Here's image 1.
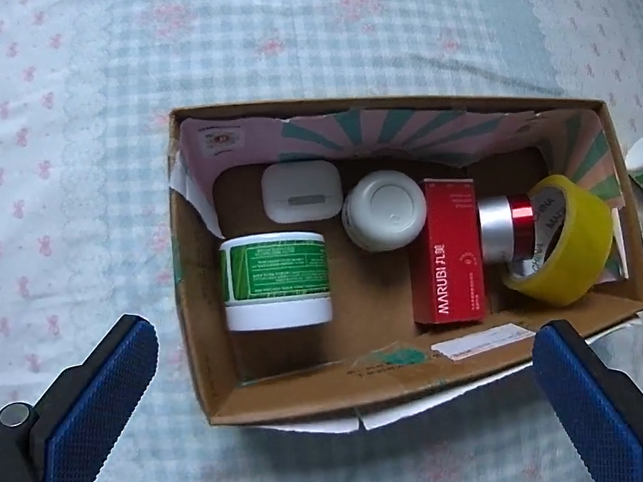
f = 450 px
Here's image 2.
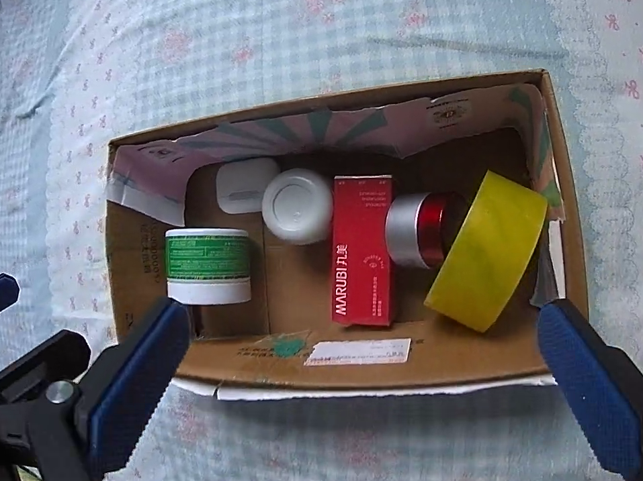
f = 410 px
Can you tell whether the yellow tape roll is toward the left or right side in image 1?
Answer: Right
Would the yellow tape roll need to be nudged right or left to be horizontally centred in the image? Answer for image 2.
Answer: Left
